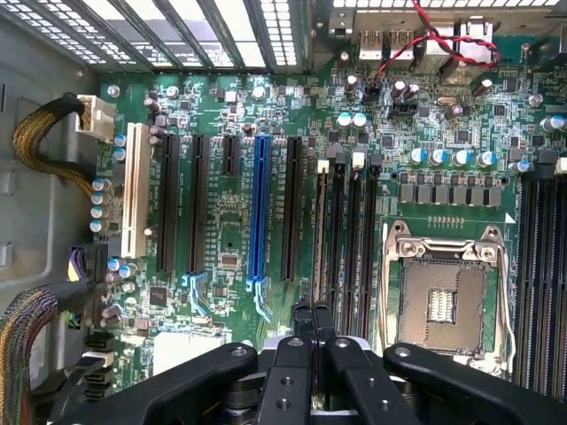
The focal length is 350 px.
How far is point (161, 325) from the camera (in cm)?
23.3
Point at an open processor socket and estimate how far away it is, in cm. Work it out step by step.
Position in the image: (444, 297)
Edge pixels: (379, 293), (507, 301)
Size in pixels = √((507 - 379)² + (301 - 293)²) = 128 px
Real size ≈ 7.5 cm
Distance = focal length · real size / size in pixels = 350 · 7.5 / 128 = 20.5 cm
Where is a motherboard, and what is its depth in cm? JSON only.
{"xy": [230, 257], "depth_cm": 22.8}
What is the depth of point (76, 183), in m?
0.225
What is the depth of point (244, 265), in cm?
22.8
